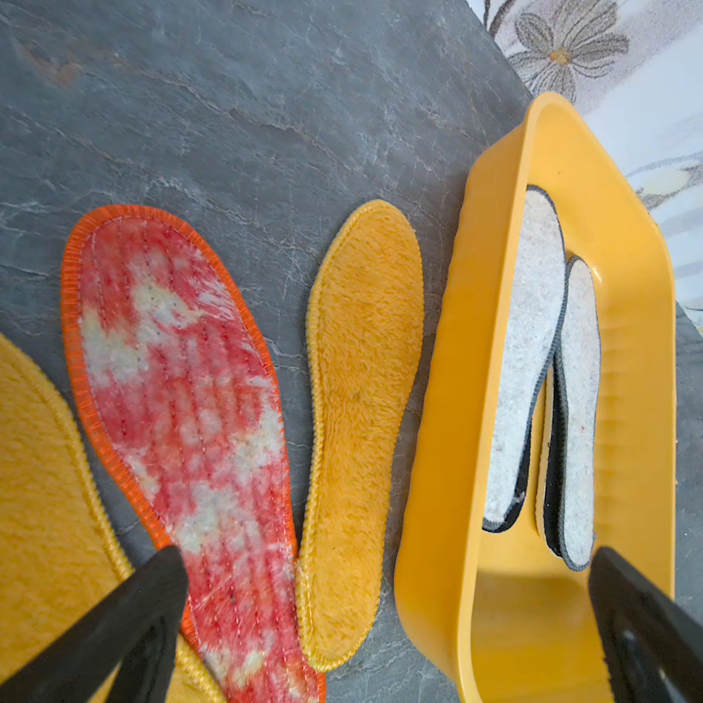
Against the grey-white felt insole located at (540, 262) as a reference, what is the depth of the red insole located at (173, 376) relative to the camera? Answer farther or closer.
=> closer
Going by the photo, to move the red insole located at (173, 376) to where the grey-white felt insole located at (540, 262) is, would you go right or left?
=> right
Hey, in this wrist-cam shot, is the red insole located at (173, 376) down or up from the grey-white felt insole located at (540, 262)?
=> down
